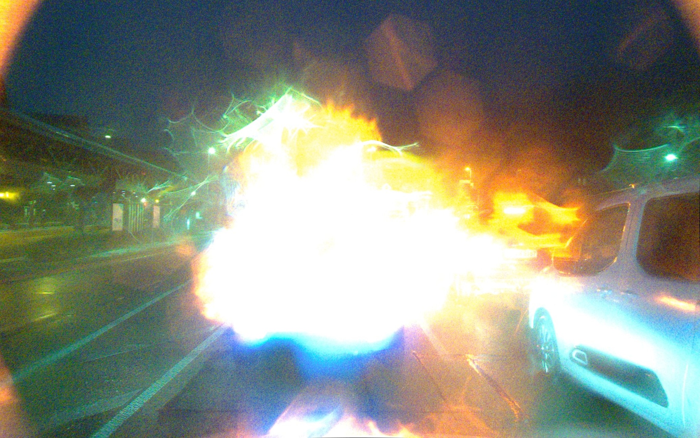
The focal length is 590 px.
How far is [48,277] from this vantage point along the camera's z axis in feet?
48.8

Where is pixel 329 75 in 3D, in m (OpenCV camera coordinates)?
(-0.25, -1.24, 5.47)

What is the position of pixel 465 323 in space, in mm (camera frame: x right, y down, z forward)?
(1642, 1532, 8799)

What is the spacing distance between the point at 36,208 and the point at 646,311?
200ft

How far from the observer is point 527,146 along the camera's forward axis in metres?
37.6

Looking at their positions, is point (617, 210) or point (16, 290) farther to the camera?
point (16, 290)

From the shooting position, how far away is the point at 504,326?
28.0ft

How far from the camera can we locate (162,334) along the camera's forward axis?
757 centimetres

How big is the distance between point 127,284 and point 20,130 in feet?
42.0

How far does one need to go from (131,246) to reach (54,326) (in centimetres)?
1997

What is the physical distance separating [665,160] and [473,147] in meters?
45.1

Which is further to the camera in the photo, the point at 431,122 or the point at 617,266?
the point at 431,122

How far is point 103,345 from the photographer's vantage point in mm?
6879

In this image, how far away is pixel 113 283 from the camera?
44.5 ft

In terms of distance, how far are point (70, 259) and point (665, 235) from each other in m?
19.4

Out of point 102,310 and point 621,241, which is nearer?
point 621,241

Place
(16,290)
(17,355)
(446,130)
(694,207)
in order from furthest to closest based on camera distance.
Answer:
(446,130)
(16,290)
(17,355)
(694,207)

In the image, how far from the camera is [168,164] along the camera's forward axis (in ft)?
203

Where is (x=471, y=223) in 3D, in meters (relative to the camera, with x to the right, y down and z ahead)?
(1.94, 0.12, 9.84)

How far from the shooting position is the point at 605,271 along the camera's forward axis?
14.6 ft

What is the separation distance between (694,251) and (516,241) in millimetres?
6241

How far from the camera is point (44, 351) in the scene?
667cm

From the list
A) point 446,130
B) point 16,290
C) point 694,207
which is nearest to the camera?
point 694,207
